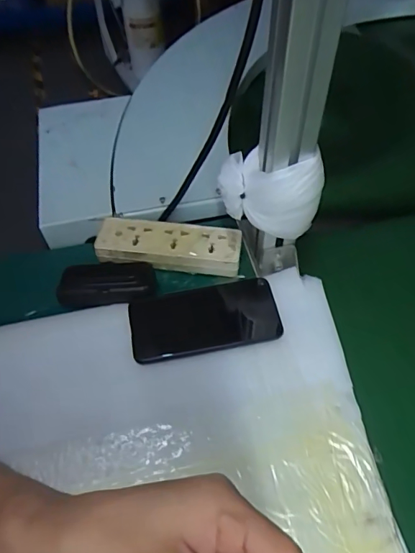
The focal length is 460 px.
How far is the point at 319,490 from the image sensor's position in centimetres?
39.8

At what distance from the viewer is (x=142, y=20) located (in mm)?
1989

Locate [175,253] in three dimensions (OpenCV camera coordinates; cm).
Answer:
(-3.7, -2.7, 53.1)

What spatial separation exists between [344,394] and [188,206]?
0.29 metres

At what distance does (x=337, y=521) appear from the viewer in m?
0.38

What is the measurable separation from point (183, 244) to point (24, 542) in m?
0.37

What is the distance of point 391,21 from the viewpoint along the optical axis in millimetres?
925

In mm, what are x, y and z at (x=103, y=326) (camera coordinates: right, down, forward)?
(-113, 53, 496)

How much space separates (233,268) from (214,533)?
1.145ft

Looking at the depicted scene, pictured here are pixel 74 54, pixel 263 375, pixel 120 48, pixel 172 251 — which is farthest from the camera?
pixel 120 48

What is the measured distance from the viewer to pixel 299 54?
34.2 cm

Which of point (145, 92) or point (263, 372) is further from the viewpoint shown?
point (145, 92)

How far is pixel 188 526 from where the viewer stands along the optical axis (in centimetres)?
19.9

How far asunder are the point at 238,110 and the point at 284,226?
278 mm

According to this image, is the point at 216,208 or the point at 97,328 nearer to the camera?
the point at 97,328

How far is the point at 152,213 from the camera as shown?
57.5 cm

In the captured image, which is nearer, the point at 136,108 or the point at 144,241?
the point at 144,241

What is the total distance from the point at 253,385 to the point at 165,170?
1.611 feet

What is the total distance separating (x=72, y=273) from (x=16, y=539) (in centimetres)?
33.5

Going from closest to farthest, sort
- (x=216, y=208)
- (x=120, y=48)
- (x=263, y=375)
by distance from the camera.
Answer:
(x=263, y=375) → (x=216, y=208) → (x=120, y=48)

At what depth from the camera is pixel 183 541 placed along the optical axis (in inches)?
7.73

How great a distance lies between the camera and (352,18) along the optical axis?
0.87 m

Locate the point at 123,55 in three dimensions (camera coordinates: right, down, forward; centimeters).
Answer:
(-45.9, -120.8, 248.6)
